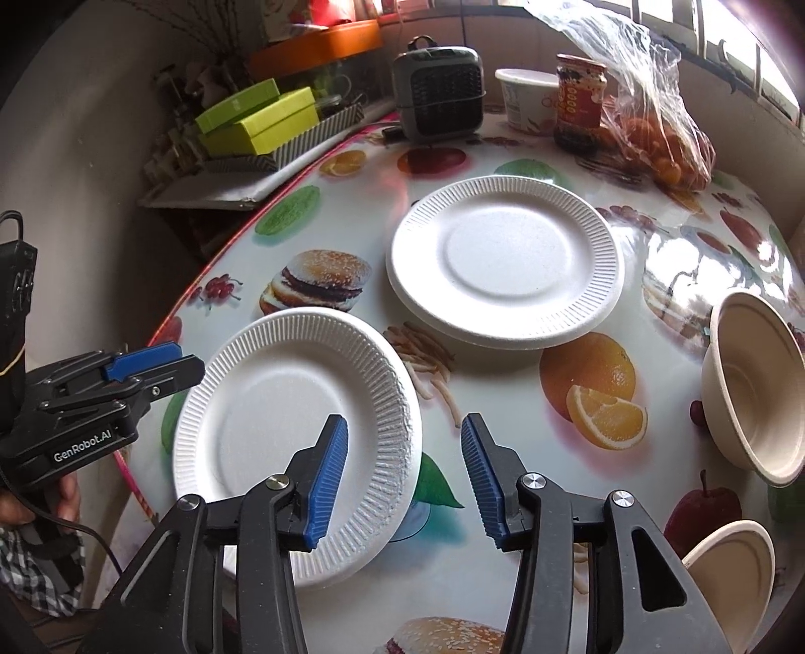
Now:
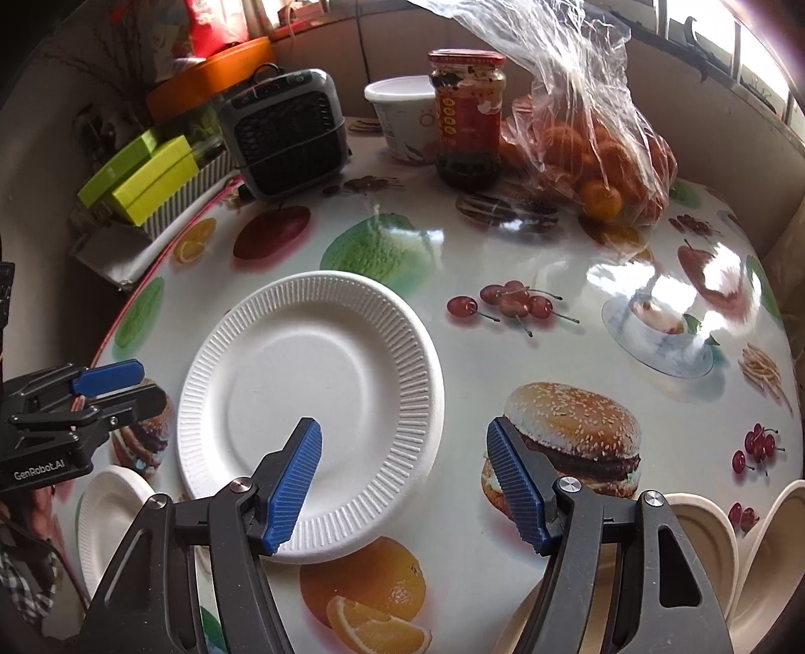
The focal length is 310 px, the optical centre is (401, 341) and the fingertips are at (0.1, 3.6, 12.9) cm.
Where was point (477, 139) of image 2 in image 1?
[588, 119]
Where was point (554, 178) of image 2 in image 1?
[637, 151]
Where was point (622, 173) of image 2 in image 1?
[681, 152]
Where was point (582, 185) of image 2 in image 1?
[656, 158]
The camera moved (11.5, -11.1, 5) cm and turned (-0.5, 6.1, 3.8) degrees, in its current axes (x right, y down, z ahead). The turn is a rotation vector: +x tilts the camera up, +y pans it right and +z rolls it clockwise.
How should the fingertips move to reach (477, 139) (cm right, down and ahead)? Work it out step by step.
In image 1: (588, 119)
Lens distortion: too large to triangulate
Estimated depth ≈ 21.9 cm
Right of the camera ≈ 6.5 cm
Down from the camera ≈ -17.3 cm
Offset = (right, down, depth) - fingertips = (6.5, -17.3, 21.9) - (0.1, 3.6, 12.9) = (6.4, -20.9, 9.0) cm
Between the fingers? no
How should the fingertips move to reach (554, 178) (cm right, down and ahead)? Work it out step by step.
In image 1: (637, 151)
Lens distortion: too large to triangulate
Estimated depth ≈ 22.2 cm
Right of the camera ≈ 13.4 cm
Down from the camera ≈ -14.4 cm
Offset = (right, down, depth) - fingertips = (13.4, -14.4, 22.2) - (0.1, 3.6, 12.9) = (13.3, -18.0, 9.3) cm
Between the fingers? no
